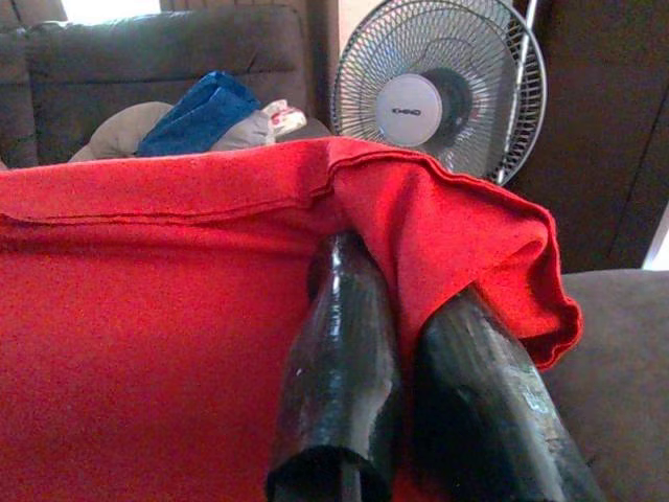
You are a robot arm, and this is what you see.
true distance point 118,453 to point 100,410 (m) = 0.010
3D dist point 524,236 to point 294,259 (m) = 0.053
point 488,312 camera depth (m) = 0.063
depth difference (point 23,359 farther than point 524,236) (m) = 0.023
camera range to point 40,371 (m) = 0.092
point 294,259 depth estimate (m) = 0.102
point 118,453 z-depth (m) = 0.085
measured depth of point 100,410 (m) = 0.088
